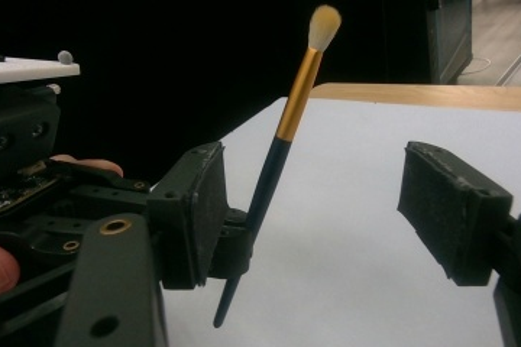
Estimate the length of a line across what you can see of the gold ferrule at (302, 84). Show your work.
True span ≈ 3.5 cm
Opposite edges: (282, 139), (316, 50)
Apparent span = √((316 - 282)² + (139 - 50)²) = 95 px
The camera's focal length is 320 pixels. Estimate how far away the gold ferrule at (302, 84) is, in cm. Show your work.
Depth = focal length × true span / apparent span = 320 × 3.5 / 95 = 11.8 cm
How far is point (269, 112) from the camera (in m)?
0.539
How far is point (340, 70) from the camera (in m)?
1.455
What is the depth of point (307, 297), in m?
0.233
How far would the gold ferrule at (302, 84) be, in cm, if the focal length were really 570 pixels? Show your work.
Depth = focal length × true span / apparent span = 570 × 3.5 / 95 = 21.0 cm
